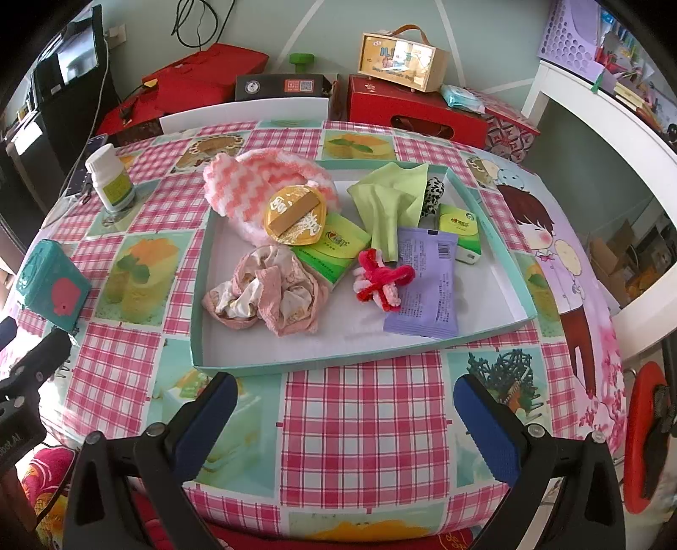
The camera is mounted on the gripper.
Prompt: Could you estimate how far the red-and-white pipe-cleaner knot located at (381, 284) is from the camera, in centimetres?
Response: It's roughly 19.5 cm from the lens.

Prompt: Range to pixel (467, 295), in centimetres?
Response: Somewhere near 23.1 cm.

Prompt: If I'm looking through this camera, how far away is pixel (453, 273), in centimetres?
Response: 21.0 cm.

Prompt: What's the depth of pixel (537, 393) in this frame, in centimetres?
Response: About 18.4 cm.

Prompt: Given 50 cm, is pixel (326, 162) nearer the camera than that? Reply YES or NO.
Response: YES

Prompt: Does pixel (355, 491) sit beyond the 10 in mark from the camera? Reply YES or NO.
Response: NO

